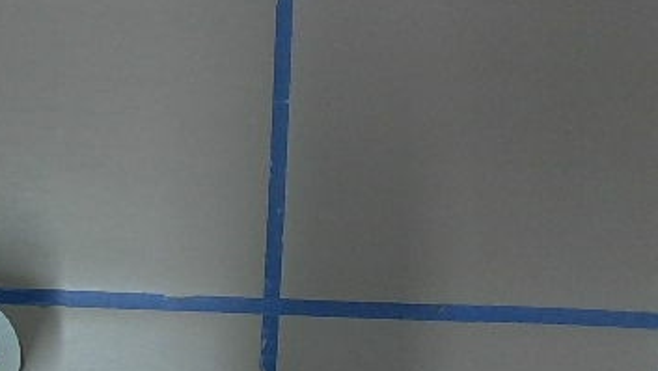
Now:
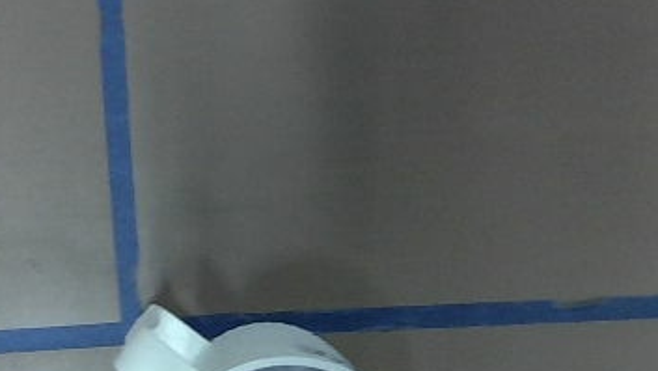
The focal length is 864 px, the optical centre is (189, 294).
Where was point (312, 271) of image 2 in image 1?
out of view
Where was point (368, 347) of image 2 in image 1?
[34, 318]
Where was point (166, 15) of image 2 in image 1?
out of view
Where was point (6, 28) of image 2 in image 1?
out of view
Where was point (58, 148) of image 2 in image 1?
out of view
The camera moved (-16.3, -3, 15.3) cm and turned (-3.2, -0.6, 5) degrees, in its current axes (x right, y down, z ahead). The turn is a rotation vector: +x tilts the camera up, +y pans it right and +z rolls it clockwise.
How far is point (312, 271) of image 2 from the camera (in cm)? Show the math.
Same point in image 1: out of view, so can't triangulate
Depth by eye ≈ 36.3 cm
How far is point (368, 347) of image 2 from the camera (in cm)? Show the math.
Same point in image 1: (34, 318)
Lens distortion: small
Corrected for the turn = (34, 318) rotated by (3.2, 0.6, -5) degrees = (44, 283)
Parallax in x = 44 - 368 = -324 px
Pixels from centre = 44 - 189 = -145 px
Depth = (focal length · move right - pixels from centre · move ahead) / parallax = (864 · (-16.3) - (-145) · 15.3) / (-324) = (-14083.2 - (-2218.5)) / (-324) = -11864.7 / (-324) = 36.6 cm
